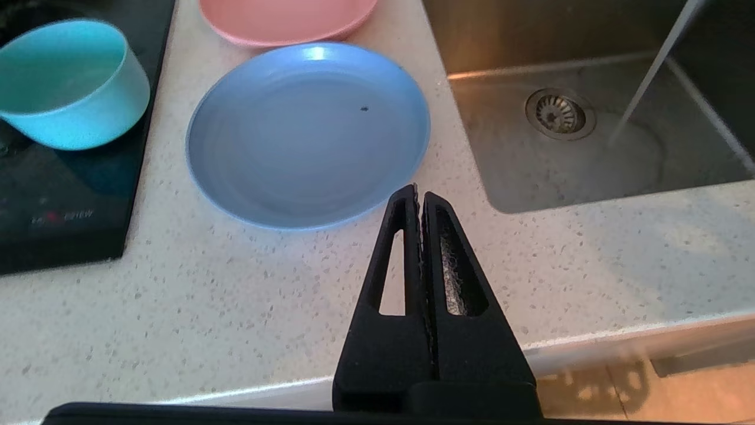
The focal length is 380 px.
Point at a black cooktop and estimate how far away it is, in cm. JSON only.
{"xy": [66, 189], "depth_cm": 32.1}
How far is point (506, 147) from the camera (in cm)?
61.3
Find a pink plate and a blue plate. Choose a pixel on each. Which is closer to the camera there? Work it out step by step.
Pink plate: at (258, 22), depth ≈ 41.8 cm
Blue plate: at (308, 134), depth ≈ 34.3 cm
Depths: 34.3 < 41.8
Answer: blue plate
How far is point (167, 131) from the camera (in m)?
0.350
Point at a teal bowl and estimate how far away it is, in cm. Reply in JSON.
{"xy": [74, 83], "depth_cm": 35.9}
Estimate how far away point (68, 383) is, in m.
0.253
